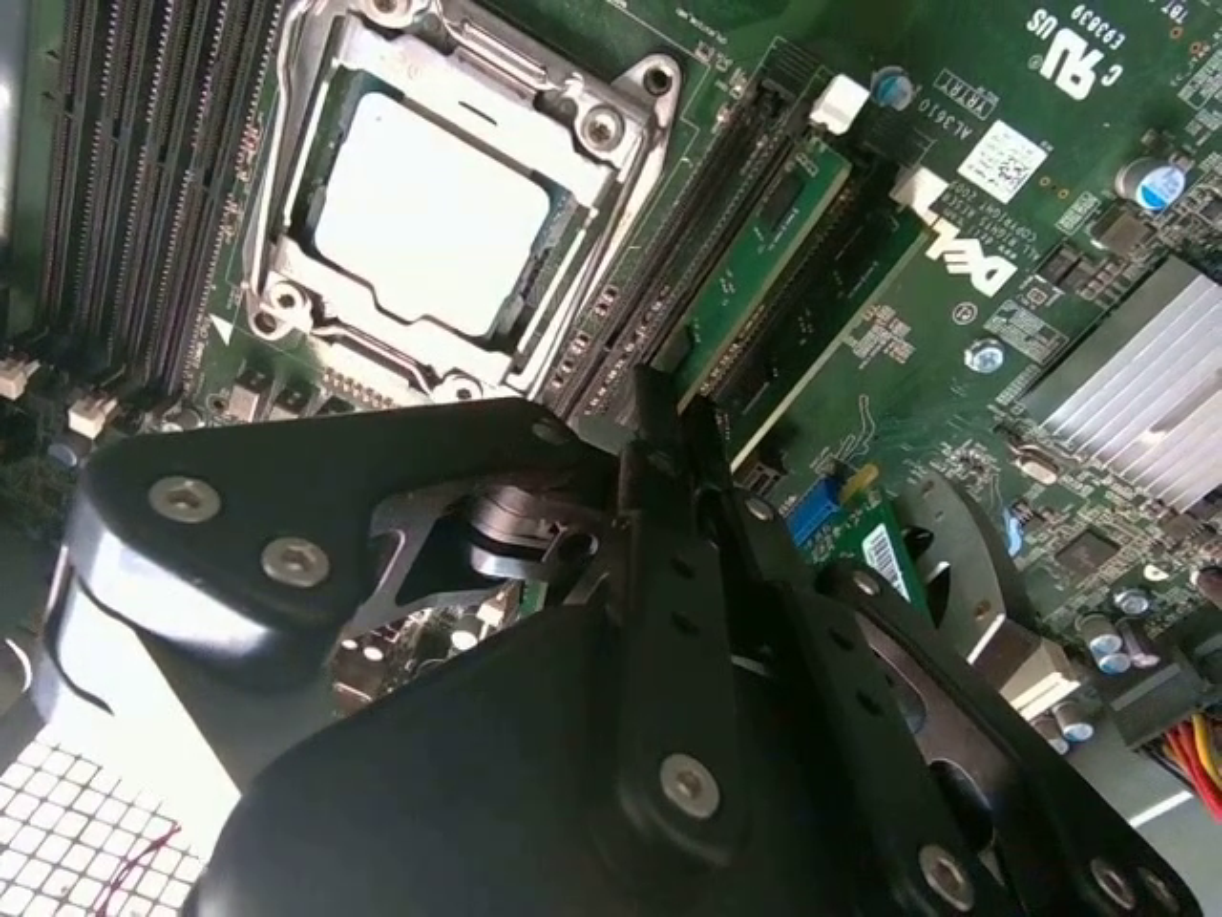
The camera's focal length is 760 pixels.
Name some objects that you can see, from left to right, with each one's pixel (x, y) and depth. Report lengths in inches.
1. black RAM slot: [75, 37]; 6.1 in
2. black RAM slot: [86, 41]; 6.1 in
3. black RAM slot: [125, 54]; 6.1 in
4. black RAM slot: [132, 128]; 6.4 in
5. black RAM slot: [144, 203]; 6.8 in
6. black RAM slot: [172, 159]; 6.5 in
7. black RAM slot: [247, 46]; 5.9 in
8. black RAM slot: [661, 323]; 6.8 in
9. black RAM slot: [701, 203]; 6.2 in
10. black RAM slot: [865, 190]; 6.0 in
11. small green circuit board: [867, 530]; 6.6 in
12. green computer motherboard: [890, 237]; 5.4 in
13. blue capacitor: [890, 86]; 5.4 in
14. blue capacitor: [1108, 661]; 8.0 in
15. silver metal heatsink: [1140, 400]; 6.3 in
16. blue capacitor: [1154, 184]; 5.5 in

